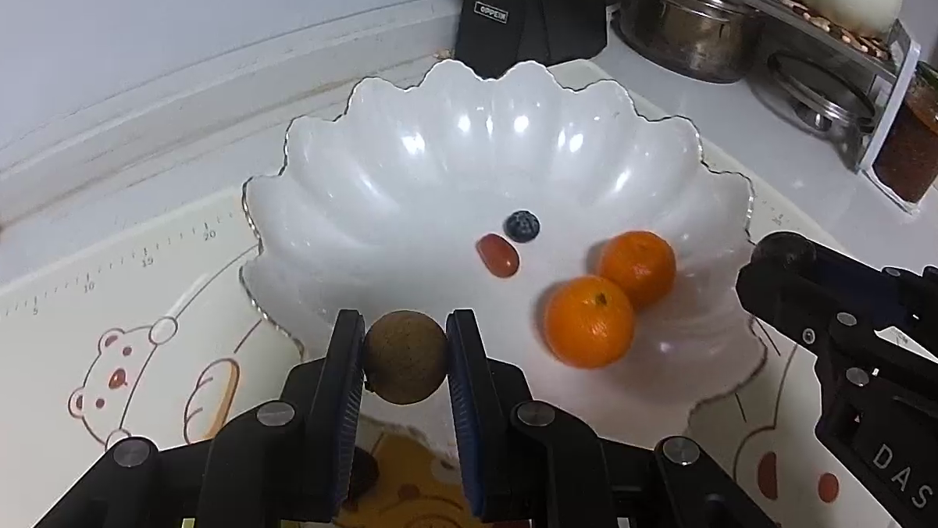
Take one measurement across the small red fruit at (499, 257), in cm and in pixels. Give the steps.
True size: about 2.9 cm
Edge pixels: (485, 235), (512, 276)
Size in the image = sqrt((512 - 485)^2 + (276 - 235)^2) = 49 px
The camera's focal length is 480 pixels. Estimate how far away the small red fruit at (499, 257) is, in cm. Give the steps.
Distance from the camera = focal length * true size / size in the image = 480 * 2.9 / 49 = 28.4 cm
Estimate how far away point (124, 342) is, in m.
0.250
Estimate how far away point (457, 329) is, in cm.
11.0
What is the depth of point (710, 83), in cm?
48.5
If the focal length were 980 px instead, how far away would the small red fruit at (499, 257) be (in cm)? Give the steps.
Distance from the camera = focal length * true size / size in the image = 980 * 2.9 / 49 = 58.0 cm
